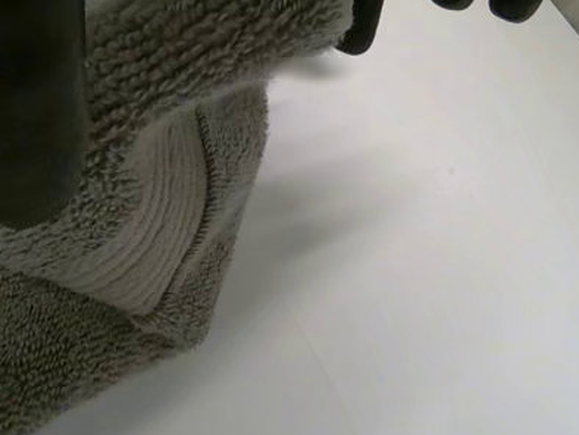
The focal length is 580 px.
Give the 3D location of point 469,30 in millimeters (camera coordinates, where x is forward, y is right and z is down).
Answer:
(497, 158, -164)

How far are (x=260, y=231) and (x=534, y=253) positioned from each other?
200 millimetres

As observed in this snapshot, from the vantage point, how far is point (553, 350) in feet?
1.148

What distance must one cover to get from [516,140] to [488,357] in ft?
0.639

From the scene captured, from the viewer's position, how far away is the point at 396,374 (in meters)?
0.293

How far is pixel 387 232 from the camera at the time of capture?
0.333 meters

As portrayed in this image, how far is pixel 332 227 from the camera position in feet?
1.036

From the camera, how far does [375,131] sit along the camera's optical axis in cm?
36.7

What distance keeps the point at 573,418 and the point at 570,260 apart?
112 mm

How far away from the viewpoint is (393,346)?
0.300 metres

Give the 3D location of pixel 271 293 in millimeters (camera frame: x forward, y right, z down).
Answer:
(281, -9, 36)

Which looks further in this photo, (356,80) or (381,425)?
(356,80)

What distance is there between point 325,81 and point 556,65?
1.024ft

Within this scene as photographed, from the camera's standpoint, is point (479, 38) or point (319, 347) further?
point (479, 38)

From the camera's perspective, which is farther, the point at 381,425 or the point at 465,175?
the point at 465,175

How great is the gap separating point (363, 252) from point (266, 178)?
2.61 inches

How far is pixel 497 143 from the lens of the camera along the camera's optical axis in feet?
1.411

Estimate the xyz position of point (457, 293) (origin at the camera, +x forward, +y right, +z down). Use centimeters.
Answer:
(33.6, 9.6, 4.3)

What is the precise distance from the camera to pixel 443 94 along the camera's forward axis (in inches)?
16.71

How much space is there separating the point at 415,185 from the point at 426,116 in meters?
0.067

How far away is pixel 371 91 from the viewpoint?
383 millimetres
